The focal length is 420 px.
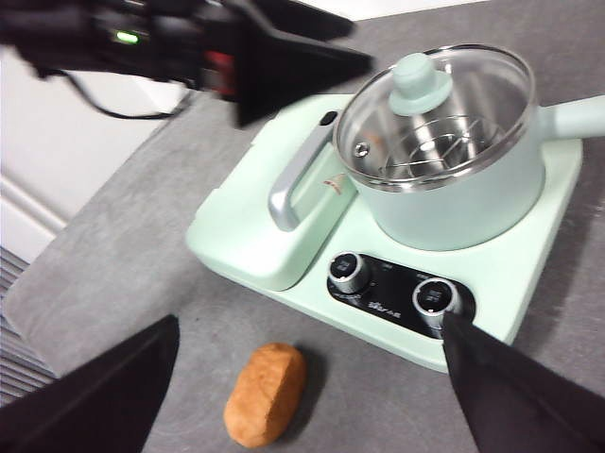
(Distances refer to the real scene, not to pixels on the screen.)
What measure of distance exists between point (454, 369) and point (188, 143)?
2.625ft

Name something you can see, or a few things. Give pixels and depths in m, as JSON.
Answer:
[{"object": "steamer", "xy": [454, 180], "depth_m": 0.298}]

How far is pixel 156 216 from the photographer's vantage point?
0.721 meters

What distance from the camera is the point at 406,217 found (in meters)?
0.343

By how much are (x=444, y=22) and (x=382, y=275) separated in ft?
1.697

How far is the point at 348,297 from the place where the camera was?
37.3 centimetres

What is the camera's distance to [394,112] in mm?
362

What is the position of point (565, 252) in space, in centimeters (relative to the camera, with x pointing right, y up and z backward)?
(22.2, -2.4, -37.3)

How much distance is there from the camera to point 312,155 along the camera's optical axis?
40.9 centimetres

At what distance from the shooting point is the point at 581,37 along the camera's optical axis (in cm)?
52.9

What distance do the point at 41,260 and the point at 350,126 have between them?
2.309 feet

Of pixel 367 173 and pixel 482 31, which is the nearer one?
pixel 367 173

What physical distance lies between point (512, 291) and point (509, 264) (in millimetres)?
23

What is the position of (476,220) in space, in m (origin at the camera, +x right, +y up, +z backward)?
(0.129, 0.004, -0.330)

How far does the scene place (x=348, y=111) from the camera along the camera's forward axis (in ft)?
1.280

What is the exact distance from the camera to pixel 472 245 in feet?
1.157

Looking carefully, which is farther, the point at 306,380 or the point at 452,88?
the point at 306,380

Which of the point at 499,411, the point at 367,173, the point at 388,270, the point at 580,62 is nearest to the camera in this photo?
the point at 499,411
